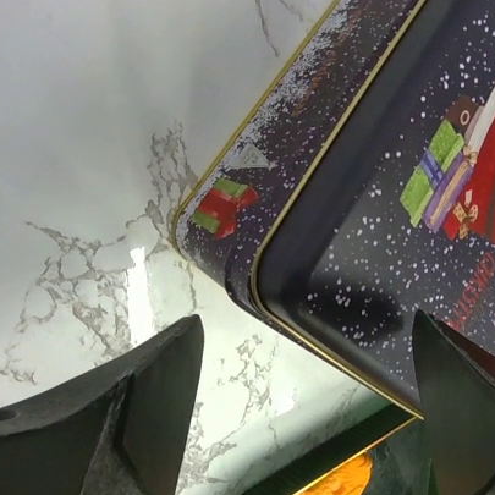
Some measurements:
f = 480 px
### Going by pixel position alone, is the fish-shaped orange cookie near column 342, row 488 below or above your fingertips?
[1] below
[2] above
[1]

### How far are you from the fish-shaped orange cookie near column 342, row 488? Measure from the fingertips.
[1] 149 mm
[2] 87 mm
[1]

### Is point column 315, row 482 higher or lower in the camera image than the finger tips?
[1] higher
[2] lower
[2]

